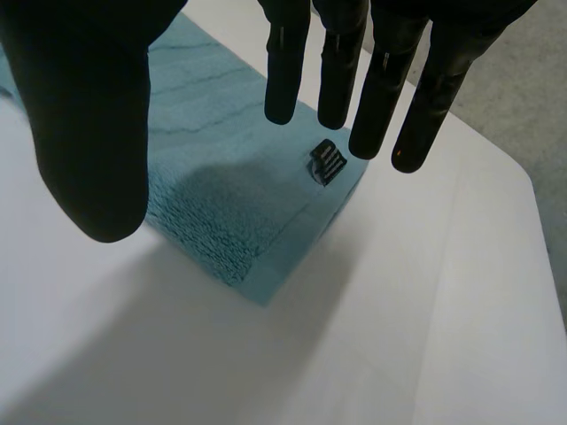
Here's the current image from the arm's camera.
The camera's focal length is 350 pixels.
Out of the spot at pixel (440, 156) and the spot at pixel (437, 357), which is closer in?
the spot at pixel (437, 357)
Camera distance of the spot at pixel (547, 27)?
~19.4 inches
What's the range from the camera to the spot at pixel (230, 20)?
~17.4 inches
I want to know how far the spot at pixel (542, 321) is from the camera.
~12.4 inches
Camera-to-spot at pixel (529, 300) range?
~12.9 inches
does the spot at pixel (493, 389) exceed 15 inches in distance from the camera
no
